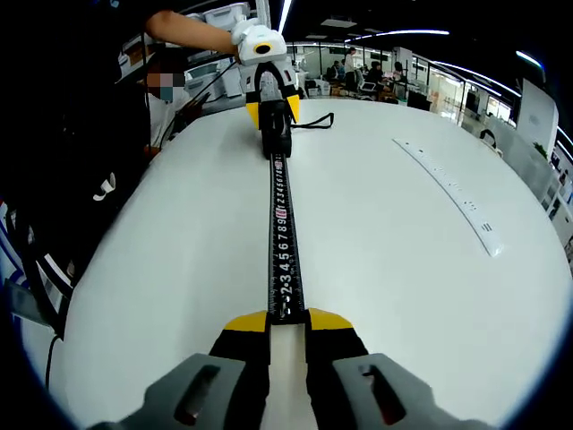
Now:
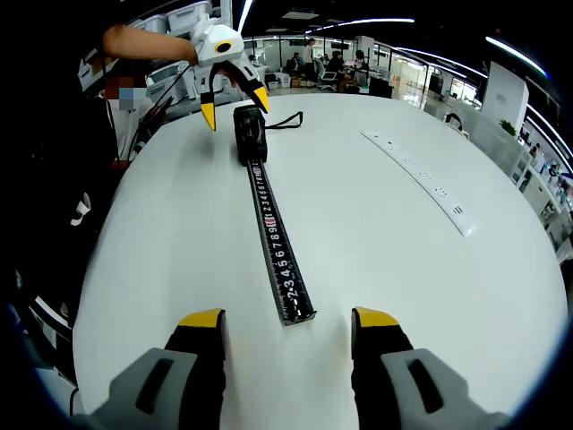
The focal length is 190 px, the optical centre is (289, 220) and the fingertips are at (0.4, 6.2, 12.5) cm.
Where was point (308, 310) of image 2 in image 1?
[299, 310]
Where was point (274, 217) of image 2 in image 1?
[286, 209]
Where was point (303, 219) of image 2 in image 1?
[320, 218]
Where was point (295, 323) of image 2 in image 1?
[283, 322]
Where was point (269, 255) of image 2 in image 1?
[271, 246]
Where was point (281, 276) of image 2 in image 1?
[279, 269]
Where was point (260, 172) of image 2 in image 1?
[281, 166]
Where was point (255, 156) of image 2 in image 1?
[279, 150]
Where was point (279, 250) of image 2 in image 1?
[284, 242]
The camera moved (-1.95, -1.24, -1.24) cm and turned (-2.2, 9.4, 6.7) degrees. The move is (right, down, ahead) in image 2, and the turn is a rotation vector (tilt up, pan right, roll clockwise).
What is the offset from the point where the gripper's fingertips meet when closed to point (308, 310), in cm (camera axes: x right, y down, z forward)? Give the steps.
Same point in image 1: (299, 310)
Lens distortion: small
Corrected for the turn = (299, 310) rotated by (2.2, -9.4, -6.7) degrees = (278, 301)
Shift in x = 278 - 308 = -30 px
Pixels from centre = 278 - 289 = -11 px
Depth = (focal length × move right - pixels from centre × move ahead) / shift = (190 × (-1.95) - (-11) × (-1.24)) / (-30) = (-370.5 - 13.64) / (-30) = -384.14 / (-30) = 12.8 cm
Right of the camera ≈ 1.4 cm
Down from the camera ≈ 6.6 cm
Offset = (right, down, depth) - fingertips = (1.4, 6.6, 12.8) - (0.4, 6.2, 12.5) = (1.0, 0.4, 0.3) cm
Would the fingertips close on that exact spot? yes
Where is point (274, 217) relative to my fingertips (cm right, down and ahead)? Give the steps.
Same point in image 1: (286, 209)
Lens distortion: small
Corrected for the turn = (286, 209) rotated by (2.2, -9.4, -6.7) degrees = (253, 204)
Shift in x = 253 - 274 = -21 px
Pixels from centre = 253 - 289 = -36 px
Depth = (focal length × move right - pixels from centre × move ahead) / shift = (190 × (-1.95) - (-36) × (-1.24)) / (-21) = (-370.5 - 44.64) / (-21) = -415.14 / (-21) = 19.8 cm
Right of the camera = (x - centre x) × depth / focal length = (274 - 289) × 19.8 / 190 = -1.6 cm
Down from the camera = (y - centre y) × depth / focal length = (217 - 220) × 19.8 / 190 = -0.3 cm
Offset = (right, down, depth) - fingertips = (-1.6, -0.3, 19.8) - (0.4, 6.2, 12.5) = (-2.0, -6.5, 7.3) cm
Would the fingertips close on that exact spot? no
